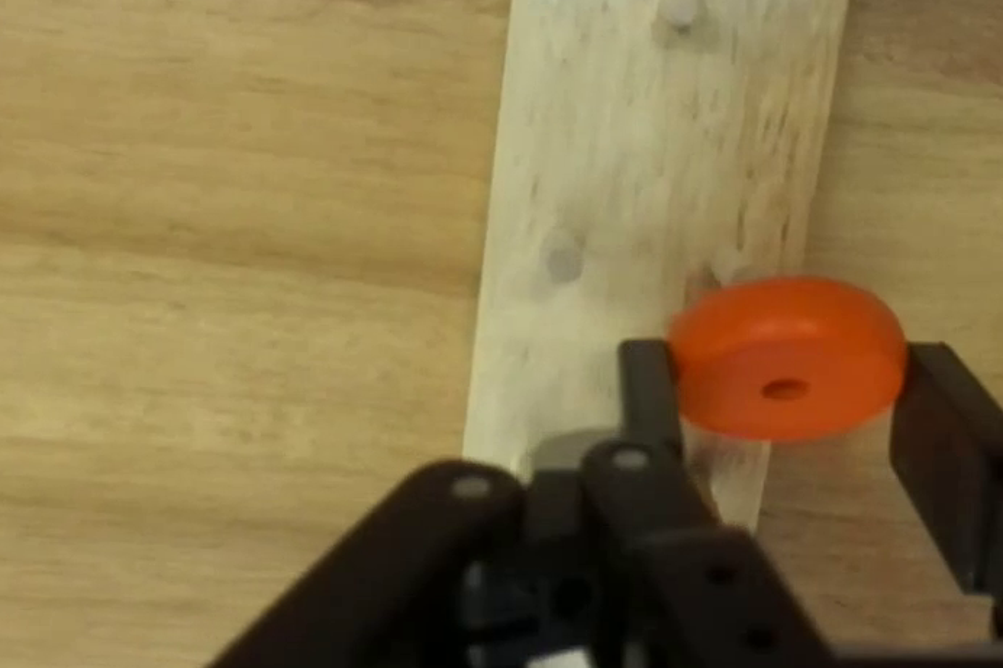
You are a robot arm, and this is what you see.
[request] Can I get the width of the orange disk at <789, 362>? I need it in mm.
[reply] 33 millimetres
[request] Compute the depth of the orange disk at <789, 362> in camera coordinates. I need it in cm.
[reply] 15.3 centimetres
